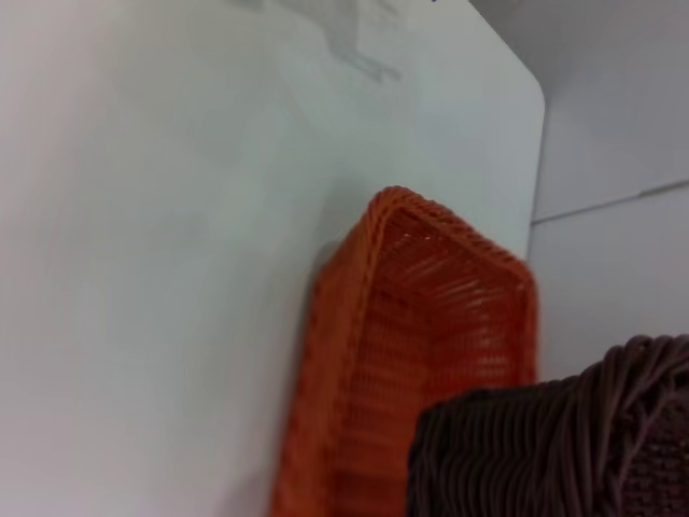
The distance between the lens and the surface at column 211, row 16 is 45.2cm.
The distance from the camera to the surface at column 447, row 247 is 47.9cm.
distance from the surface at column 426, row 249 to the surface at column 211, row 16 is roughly 22.2cm
